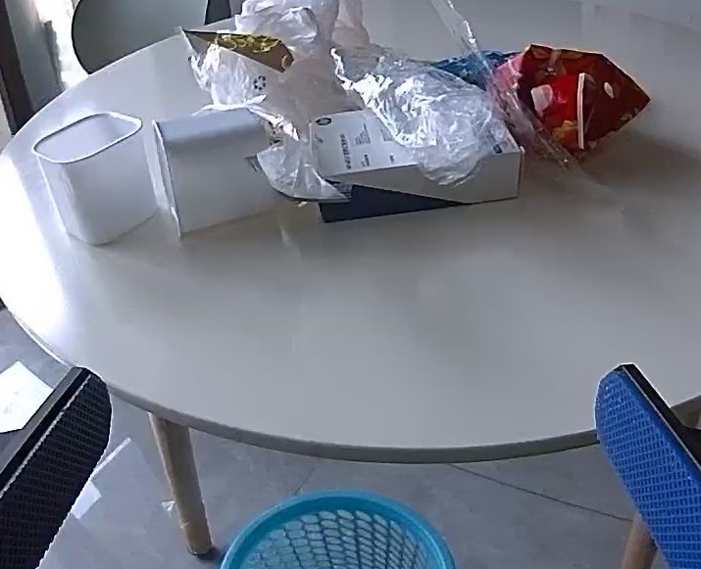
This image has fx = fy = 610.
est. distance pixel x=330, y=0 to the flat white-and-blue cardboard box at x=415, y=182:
18.4 centimetres
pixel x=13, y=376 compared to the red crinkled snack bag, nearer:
the red crinkled snack bag
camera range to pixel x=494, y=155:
31.5 centimetres
